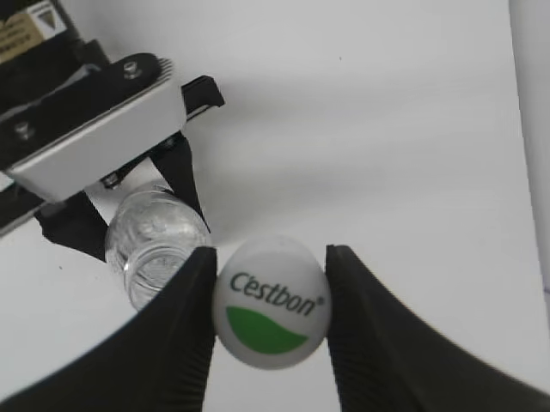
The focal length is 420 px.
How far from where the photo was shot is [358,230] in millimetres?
371

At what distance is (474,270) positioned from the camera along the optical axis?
40.1 cm

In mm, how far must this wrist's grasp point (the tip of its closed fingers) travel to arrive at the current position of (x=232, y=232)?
227

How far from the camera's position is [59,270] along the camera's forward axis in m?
0.315

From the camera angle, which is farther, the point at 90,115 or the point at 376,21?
the point at 376,21

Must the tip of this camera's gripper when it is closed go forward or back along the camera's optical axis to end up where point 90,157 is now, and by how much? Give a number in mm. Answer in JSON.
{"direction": "forward", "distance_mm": 42}

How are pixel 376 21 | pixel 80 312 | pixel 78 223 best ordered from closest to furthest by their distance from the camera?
pixel 78 223, pixel 80 312, pixel 376 21

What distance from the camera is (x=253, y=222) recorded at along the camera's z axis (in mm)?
349

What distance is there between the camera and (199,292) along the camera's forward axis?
95mm

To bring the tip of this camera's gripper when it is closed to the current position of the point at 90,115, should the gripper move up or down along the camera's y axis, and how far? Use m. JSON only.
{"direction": "up", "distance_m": 0.053}

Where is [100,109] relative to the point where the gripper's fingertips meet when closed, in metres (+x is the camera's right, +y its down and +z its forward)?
(-0.065, -0.056, 0.038)

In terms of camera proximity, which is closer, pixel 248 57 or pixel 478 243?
pixel 248 57

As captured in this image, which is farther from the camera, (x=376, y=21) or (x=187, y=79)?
(x=376, y=21)

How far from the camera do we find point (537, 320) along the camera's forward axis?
42.0 cm

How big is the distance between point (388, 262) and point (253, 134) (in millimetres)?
165

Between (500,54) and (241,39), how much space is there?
9.74 inches

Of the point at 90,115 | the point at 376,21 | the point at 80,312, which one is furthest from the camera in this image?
the point at 376,21

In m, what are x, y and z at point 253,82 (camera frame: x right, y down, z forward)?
(-0.019, -0.088, 0.346)

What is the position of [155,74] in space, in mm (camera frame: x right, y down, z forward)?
(-48, -46, 166)

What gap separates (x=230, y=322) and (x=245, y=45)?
11.06 inches

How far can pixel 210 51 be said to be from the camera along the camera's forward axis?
337 millimetres

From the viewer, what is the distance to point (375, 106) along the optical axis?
37.2 centimetres

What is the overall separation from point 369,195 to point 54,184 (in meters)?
0.271

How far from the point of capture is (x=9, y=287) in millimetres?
308

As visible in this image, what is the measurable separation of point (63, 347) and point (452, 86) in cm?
39.2

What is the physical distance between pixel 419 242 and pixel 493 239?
78 mm

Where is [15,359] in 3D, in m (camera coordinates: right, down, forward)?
(-0.191, 0.124, 0.310)
